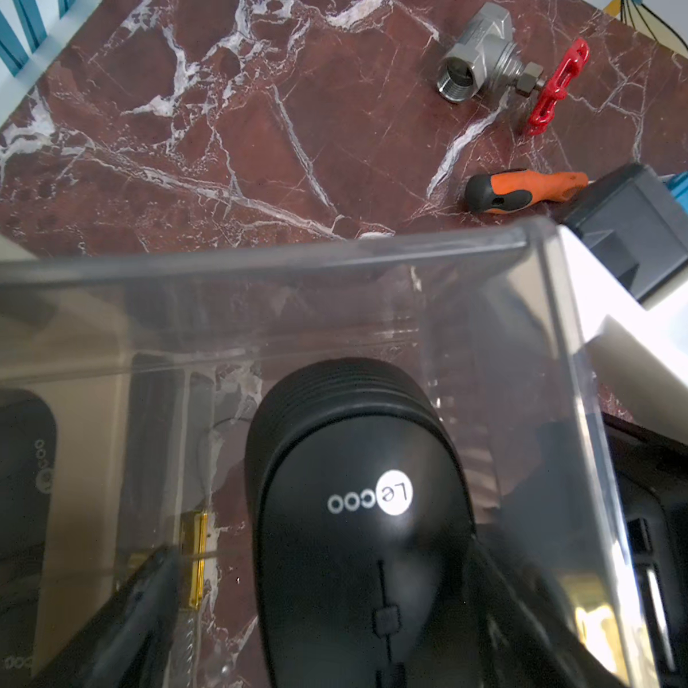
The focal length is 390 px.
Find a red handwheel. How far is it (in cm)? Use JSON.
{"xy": [575, 61], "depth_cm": 28.1}
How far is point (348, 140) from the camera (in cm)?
32.6
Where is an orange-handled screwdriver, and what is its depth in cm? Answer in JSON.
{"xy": [502, 192], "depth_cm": 29.7}
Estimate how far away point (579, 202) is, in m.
0.11
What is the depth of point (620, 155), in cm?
34.3
